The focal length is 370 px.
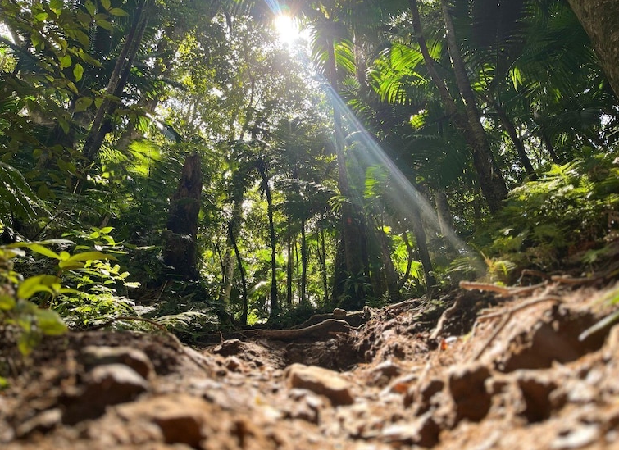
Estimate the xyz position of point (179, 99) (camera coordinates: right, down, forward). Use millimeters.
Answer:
(-5885, -5696, 16632)

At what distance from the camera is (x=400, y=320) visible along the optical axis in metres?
3.12

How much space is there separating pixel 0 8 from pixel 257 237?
15.3 m

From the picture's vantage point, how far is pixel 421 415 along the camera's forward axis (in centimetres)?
127

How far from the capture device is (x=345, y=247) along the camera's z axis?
8.55 meters

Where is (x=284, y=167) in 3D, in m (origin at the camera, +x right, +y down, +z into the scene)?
(-0.76, -1.76, 11.22)

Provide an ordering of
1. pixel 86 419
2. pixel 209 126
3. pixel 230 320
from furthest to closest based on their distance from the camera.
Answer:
1. pixel 209 126
2. pixel 230 320
3. pixel 86 419

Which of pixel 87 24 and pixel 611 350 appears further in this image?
pixel 87 24

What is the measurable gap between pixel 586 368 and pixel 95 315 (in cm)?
332

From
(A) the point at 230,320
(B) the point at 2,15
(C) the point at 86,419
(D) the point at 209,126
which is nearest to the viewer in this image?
(C) the point at 86,419

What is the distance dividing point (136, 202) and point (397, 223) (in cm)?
779

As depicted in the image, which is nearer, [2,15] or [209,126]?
[2,15]

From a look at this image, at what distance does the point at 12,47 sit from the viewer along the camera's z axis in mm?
7069

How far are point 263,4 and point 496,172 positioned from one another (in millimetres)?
7376

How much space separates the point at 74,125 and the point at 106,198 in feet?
6.97

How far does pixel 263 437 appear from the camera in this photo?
3.30ft

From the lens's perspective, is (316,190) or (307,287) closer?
(316,190)

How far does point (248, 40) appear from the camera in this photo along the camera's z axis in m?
14.3

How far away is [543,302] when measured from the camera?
5.13ft

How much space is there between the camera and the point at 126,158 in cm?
835

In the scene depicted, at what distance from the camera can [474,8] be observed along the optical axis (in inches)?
218

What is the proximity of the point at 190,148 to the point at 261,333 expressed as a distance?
7.55 metres

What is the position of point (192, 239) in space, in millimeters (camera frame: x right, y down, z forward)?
(-2756, 347, 8583)
